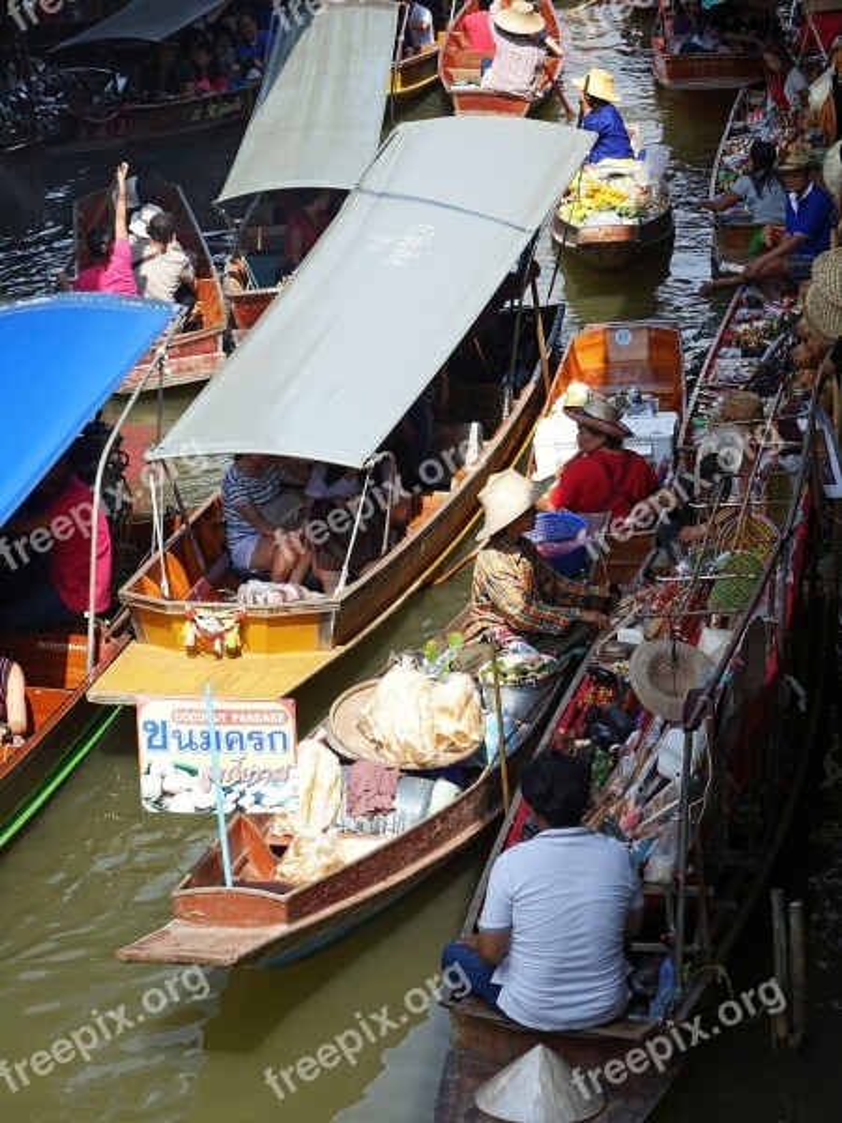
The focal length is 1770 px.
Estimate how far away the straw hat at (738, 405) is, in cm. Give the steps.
Opposite edges: (719, 407), (763, 407)
Real size ~ 24.1 cm
Apparent size = 763 - 719 = 44 px
Distance from the camera = focal length * real size / apparent size = 1770 * 24.1 / 44 = 969.5 cm
